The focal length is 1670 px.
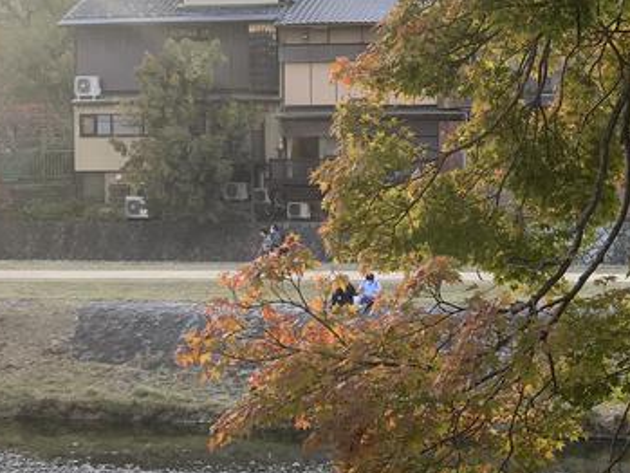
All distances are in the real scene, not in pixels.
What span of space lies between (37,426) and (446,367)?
63.8ft

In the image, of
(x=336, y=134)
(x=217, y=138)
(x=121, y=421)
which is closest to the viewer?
(x=336, y=134)

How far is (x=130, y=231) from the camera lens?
4633 cm

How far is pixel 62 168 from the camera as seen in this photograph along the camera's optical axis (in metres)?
52.6

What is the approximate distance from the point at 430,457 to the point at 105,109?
42822 mm

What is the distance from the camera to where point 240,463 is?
23627mm

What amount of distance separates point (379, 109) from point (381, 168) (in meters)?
0.57

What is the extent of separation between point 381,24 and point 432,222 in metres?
1.36

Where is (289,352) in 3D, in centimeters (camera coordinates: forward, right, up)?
(960, -15, -67)

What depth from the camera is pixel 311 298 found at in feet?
103

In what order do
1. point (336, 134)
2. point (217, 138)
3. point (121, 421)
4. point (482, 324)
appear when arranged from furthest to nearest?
1. point (217, 138)
2. point (121, 421)
3. point (336, 134)
4. point (482, 324)

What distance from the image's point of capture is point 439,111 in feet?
146

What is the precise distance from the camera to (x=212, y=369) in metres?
10.3

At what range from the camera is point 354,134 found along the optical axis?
10.5 metres

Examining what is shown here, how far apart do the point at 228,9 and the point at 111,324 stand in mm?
21236

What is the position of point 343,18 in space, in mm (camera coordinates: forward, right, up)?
(48325, 835, 6235)

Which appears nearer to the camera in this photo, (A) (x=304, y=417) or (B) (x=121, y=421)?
(A) (x=304, y=417)

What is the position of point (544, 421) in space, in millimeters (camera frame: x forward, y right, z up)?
(9491, 1315, -1060)

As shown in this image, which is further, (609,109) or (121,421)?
(121,421)

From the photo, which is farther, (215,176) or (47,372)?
(215,176)

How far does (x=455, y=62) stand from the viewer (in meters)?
9.91

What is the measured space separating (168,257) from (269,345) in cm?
3638

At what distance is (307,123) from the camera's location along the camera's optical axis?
48891mm
